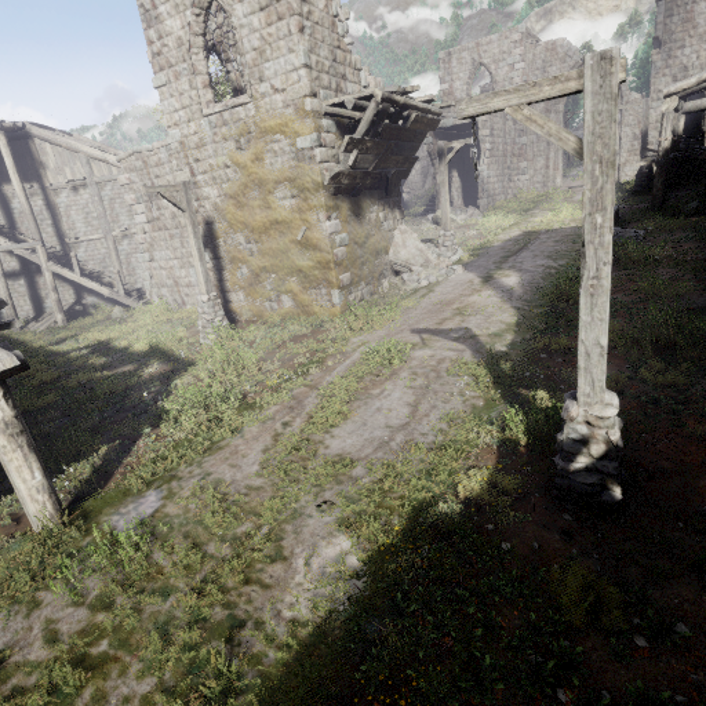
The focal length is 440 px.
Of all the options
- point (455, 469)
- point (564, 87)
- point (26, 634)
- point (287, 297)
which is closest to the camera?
point (564, 87)

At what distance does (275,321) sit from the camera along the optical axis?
15.1 meters

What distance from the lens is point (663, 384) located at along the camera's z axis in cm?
759

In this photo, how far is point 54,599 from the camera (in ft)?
16.8

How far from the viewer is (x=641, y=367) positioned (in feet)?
27.2

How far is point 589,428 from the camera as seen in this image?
5140 millimetres

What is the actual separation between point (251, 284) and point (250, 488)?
10.4 metres

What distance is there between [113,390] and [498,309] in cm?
1086

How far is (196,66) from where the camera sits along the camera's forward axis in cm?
1367

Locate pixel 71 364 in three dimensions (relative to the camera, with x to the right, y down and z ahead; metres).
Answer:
(-10.12, 0.41, 15.73)

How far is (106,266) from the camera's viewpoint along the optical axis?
2493 centimetres

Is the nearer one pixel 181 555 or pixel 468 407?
pixel 181 555

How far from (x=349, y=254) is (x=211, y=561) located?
1111 centimetres

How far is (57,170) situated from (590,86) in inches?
1078

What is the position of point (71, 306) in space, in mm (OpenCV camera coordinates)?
(-15739, -2586, 24416)

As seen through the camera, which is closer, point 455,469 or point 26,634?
point 26,634

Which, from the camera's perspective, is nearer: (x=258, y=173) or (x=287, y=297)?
(x=258, y=173)

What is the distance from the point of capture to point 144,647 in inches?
172

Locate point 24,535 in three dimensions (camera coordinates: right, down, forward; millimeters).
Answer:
(-4842, 2685, 6489)

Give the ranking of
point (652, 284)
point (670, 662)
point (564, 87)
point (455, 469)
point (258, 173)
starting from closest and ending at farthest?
1. point (670, 662)
2. point (564, 87)
3. point (455, 469)
4. point (652, 284)
5. point (258, 173)

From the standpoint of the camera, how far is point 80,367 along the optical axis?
1529 cm

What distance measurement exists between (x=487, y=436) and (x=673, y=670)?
3680mm

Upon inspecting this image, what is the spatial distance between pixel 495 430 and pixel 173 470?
528 cm
